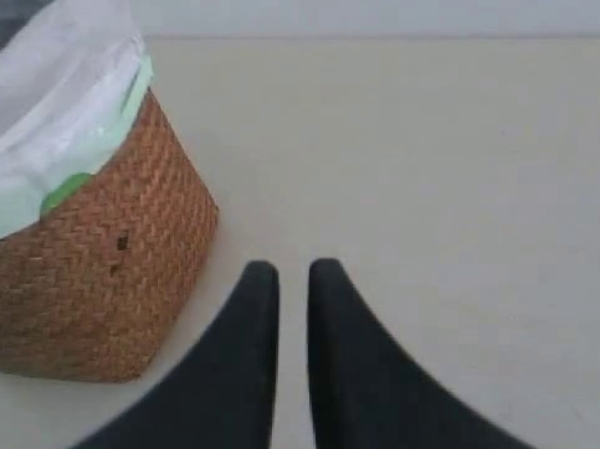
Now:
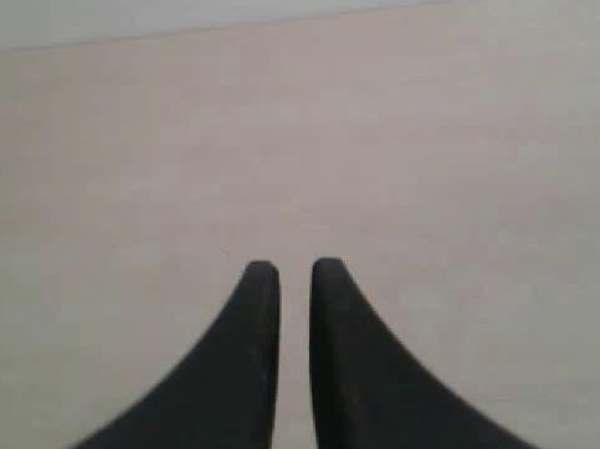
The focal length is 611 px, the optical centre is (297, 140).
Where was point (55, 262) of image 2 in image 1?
hidden
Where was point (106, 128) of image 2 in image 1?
[410, 176]
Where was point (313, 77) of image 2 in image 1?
out of view
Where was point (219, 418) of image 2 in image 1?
on the gripper
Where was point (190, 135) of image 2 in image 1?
[516, 211]
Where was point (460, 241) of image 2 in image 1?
out of view
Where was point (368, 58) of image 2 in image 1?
out of view
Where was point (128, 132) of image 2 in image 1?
[437, 187]
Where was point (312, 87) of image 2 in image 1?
out of view
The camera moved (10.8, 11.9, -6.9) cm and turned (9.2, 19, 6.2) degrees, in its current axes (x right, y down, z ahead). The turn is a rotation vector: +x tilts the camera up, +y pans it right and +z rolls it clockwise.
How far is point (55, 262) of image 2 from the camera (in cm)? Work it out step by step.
Same point in image 1: hidden, so can't triangulate
Estimated depth ≈ 42.4 cm
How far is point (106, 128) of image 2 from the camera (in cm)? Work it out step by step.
Same point in image 1: (410, 176)
Lens distortion: small
With the camera's turn undone = (410, 176) rotated by (-9.2, -19, -6.2) degrees = (214, 275)
Shift in y = 275 − 128 = 147 px
Pixels from centre = 275 − 140 = 135 px
Depth = (focal length × move down − pixels from centre × move ahead) ÷ shift = (611 × 11.9 − 135 × (-6.9)) ÷ 147 = (7270.9 − (-931.5)) ÷ 147 = 8202.4 ÷ 147 = 55.8 cm
